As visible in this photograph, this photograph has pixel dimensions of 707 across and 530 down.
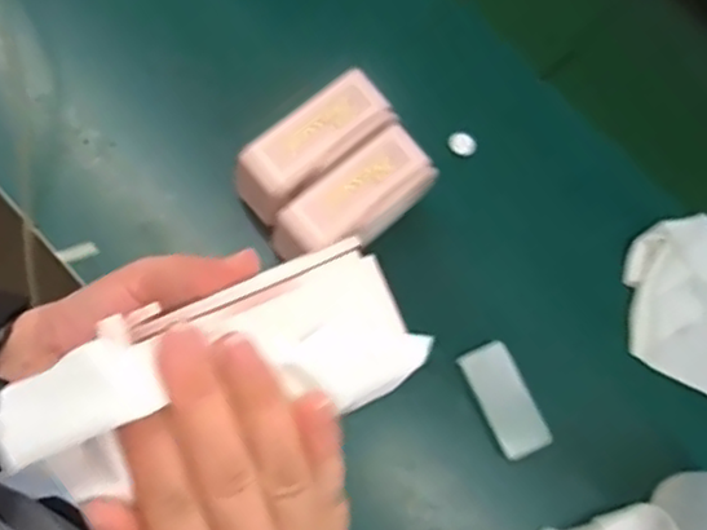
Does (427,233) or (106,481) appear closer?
(106,481)

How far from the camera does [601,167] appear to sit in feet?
2.47

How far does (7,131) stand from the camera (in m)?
0.71

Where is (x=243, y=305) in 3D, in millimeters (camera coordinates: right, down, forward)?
(-38, 14, 273)

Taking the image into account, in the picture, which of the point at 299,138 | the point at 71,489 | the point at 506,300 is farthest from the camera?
the point at 506,300

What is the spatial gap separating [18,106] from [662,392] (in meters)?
0.61

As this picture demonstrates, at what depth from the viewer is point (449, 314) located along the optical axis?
2.459 feet

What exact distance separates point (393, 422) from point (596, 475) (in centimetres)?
17.0

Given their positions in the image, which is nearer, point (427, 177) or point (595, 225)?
point (427, 177)

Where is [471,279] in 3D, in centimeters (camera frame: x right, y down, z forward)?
(10.6, 1.4, 75.4)

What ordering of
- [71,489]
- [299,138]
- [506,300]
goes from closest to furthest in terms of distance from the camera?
[71,489], [299,138], [506,300]

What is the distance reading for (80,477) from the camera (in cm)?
24.5

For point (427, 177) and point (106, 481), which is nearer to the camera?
point (106, 481)

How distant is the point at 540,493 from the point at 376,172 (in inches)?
11.60

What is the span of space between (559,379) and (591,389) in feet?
0.09

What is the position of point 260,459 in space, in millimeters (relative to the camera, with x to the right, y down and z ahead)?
(-29, 61, 252)

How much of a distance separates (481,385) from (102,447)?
1.554 ft

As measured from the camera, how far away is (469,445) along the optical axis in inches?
27.30

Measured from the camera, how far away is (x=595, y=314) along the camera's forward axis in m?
0.73

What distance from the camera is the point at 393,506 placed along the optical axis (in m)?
0.68

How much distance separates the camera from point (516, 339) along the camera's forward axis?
73.9 cm

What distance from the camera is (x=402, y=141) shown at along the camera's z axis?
2.115ft

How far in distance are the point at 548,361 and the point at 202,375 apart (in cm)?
52.7
